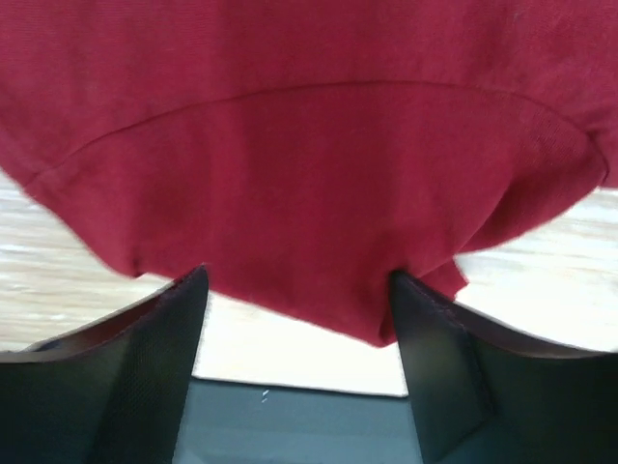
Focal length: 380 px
<question>From this vantage point, how far off is the point at (28, 40)? I need it in millimeters. Number only.</question>
<answer>122</answer>
<question>In terms of distance to the camera, which is greater: the point at (219, 39) or the point at (504, 309)?</question>
<answer>point at (504, 309)</answer>
<question>camera to the point at (408, 84) distance pls
I need it in millimeters. Number only.</question>
<answer>124</answer>
<question>Which of the point at (278, 337) or the point at (383, 41) is the shorter distance from the camera?</question>
<answer>point at (383, 41)</answer>
<question>distance camera the point at (361, 411)
I need it in millimeters. Number only.</question>
<answer>214</answer>
